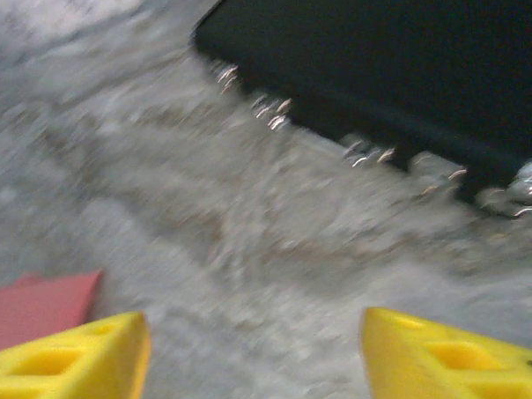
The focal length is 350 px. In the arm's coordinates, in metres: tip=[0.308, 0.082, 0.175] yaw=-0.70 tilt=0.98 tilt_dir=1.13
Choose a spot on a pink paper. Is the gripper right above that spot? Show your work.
Pink paper: at (40, 306)
Going straight down, the gripper lands at: (341, 356)
Offset right in the image ≈ -0.255 m
Offset up in the image ≈ 0.047 m
Image right, in the arm's axes = (cos(yaw), sin(yaw)) = (cos(-0.70), sin(-0.70)) = (0.765, -0.644)
Image up, in the arm's axes = (-sin(yaw), cos(yaw)) = (0.644, 0.765)
Move = offset right × image right + offset up × image up = -0.255 × (0.765, -0.644) + 0.047 × (0.644, 0.765) = (-0.165, 0.200) m
New position = tip + move = (0.308, 0.082) + (-0.165, 0.200) = (0.143, 0.282) m
Distance to move = √((-0.165)² + 0.200²) = 0.259 m
Lined up (within 0.02 m)? 0.259 ≥ 0.02, so no
